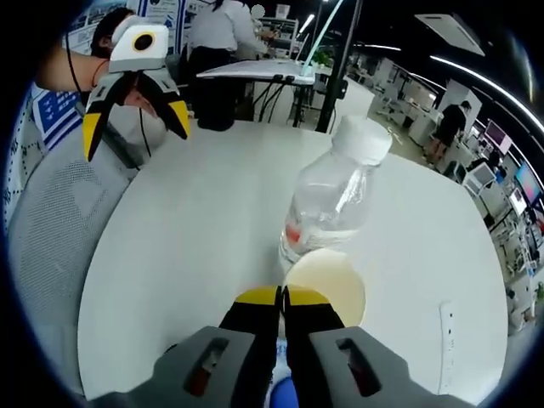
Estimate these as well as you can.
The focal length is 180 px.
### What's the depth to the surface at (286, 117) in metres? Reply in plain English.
It's roughly 1.628 m from the lens.

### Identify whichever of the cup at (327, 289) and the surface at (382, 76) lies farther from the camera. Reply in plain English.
The farther one is the surface at (382, 76).

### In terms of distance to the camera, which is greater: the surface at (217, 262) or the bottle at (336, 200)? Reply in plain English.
The surface at (217, 262) is deeper.

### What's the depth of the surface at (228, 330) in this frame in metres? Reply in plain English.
0.059 m, roughly.

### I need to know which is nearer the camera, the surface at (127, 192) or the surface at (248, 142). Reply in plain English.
The surface at (127, 192) is the nearer one.

